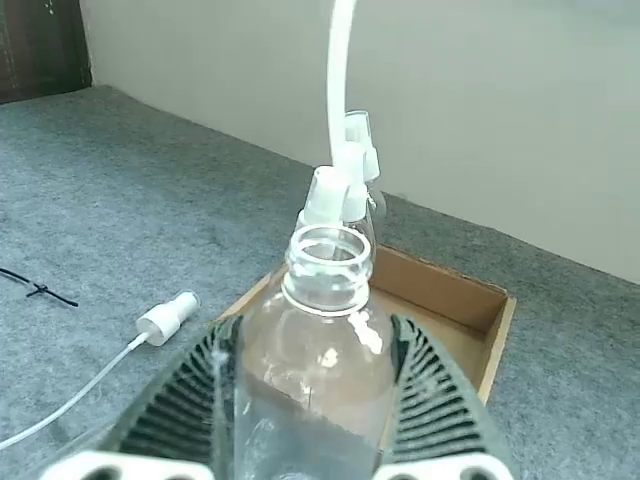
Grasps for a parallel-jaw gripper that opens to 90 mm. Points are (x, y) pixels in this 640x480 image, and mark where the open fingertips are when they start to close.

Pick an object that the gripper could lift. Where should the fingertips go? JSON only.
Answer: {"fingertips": [[123, 352], [205, 297]]}

